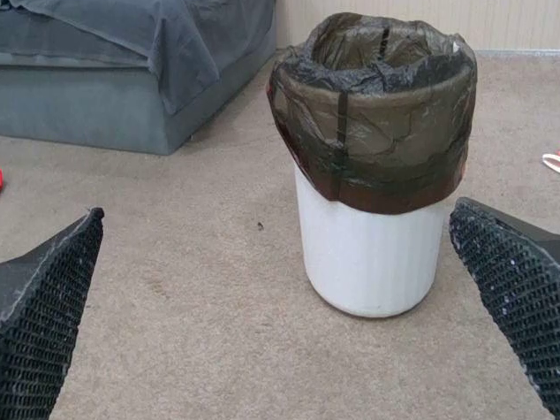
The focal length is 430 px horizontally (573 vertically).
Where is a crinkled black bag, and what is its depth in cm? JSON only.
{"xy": [372, 99], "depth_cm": 45.6}
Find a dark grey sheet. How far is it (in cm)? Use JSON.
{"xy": [192, 13], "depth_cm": 103.2}
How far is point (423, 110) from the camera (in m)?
0.465
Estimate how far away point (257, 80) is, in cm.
144.2
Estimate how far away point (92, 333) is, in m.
0.630
